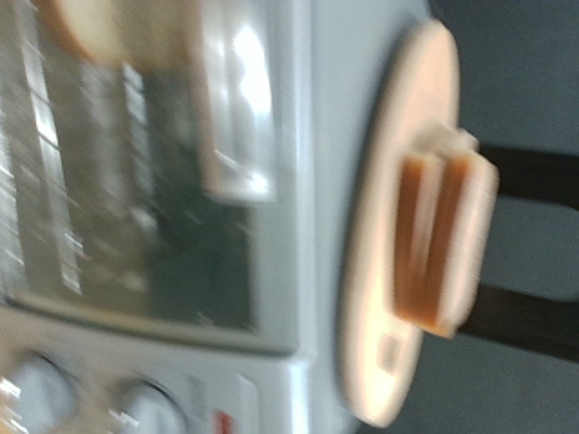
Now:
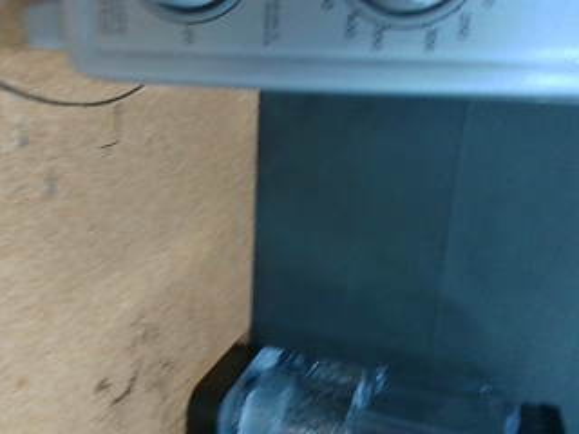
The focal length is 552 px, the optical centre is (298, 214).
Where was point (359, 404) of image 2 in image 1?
out of view
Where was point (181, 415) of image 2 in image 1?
out of view
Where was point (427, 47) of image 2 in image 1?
out of view
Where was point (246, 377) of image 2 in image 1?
out of view
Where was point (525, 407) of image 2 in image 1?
out of view
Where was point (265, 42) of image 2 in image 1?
out of view
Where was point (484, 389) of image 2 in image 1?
out of view
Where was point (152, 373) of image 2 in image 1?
out of view
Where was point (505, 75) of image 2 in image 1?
out of view
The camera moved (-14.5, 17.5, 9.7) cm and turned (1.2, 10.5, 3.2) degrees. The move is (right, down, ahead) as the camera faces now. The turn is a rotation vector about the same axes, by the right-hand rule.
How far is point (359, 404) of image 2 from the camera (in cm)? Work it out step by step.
Same point in image 1: out of view, so can't triangulate
Depth: about 51.5 cm
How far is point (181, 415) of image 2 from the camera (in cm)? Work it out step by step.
Same point in image 1: out of view, so can't triangulate
Depth: about 46.4 cm
